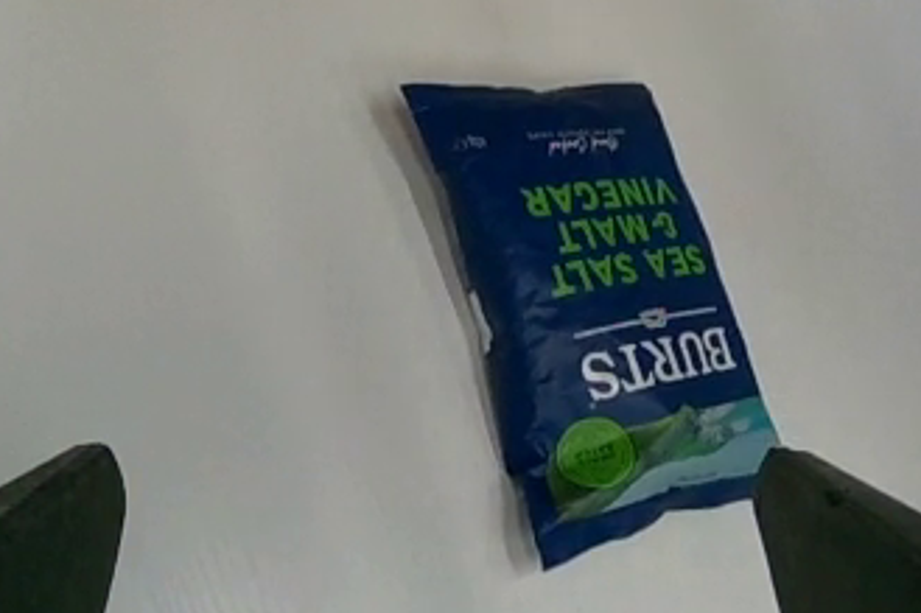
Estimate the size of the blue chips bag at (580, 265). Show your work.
True size ≈ 18.3 cm
Endpoints: (523, 89), (660, 513)
Apparent size = √((660 − 523)² + (513 − 89)²) = 446 px
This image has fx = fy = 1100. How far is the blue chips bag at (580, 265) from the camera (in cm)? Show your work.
Distance = focal length × true size ÷ apparent size = 1100 × 18.3 ÷ 446 = 45.1 cm
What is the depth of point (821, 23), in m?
0.593
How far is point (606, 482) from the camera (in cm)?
41.4
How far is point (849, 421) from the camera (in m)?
0.512
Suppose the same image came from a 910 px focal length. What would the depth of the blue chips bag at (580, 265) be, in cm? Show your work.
Distance = focal length × true size ÷ apparent size = 910 × 18.3 ÷ 446 = 37.3 cm
